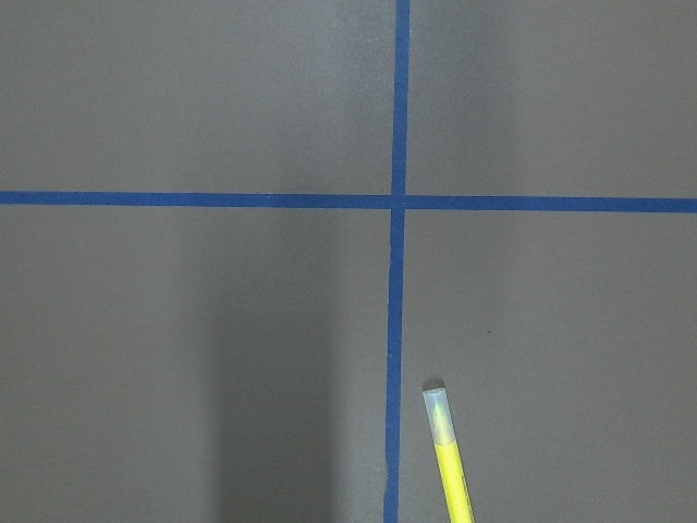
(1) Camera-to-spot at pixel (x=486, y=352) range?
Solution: 354 mm
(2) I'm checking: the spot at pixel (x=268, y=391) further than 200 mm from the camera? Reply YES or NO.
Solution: YES
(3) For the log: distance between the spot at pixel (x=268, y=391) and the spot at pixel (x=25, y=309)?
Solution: 195 mm
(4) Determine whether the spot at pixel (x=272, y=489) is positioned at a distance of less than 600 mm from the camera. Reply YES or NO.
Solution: YES
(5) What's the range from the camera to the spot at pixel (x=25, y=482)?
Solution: 373 mm
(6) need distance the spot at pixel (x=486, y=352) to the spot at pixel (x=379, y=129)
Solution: 177 mm
